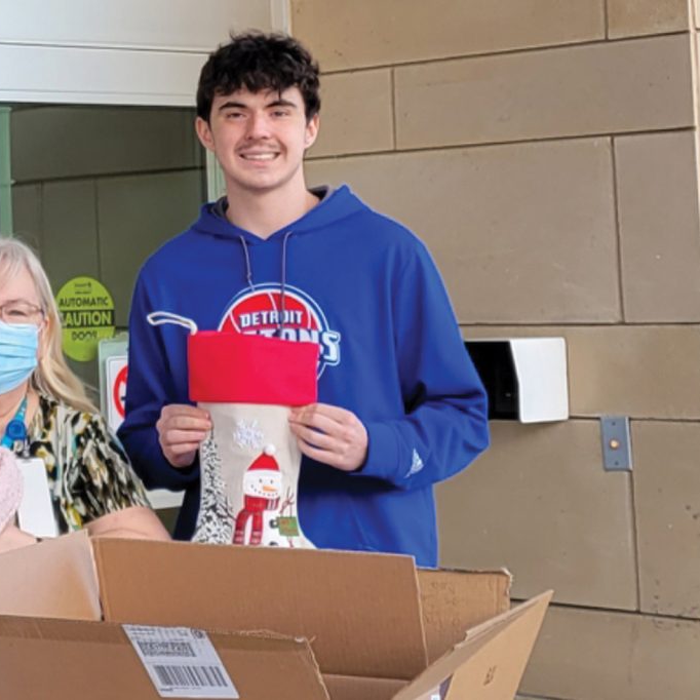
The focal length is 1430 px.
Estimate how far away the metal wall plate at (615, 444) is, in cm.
330.7
